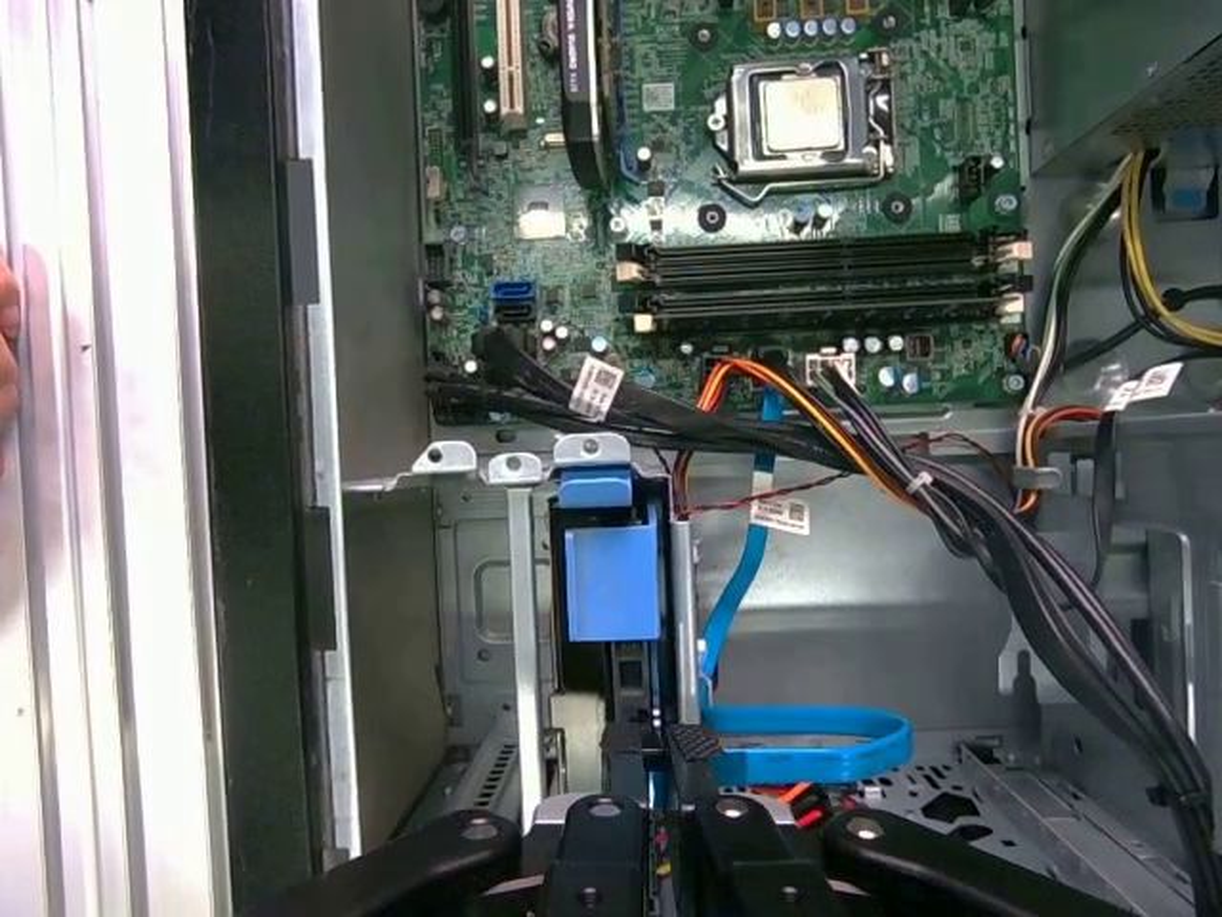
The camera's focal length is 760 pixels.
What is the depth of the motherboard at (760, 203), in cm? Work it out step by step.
True span ≈ 24.4 cm
Endpoints: (426, 203), (1022, 203)
Span in the image = 1022 - 426 = 596 px
Distance = focal length * true span / span in the image = 760 * 24.4 / 596 = 31.1 cm
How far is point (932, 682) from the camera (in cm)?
32.7
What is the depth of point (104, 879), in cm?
35.1
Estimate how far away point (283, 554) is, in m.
0.161
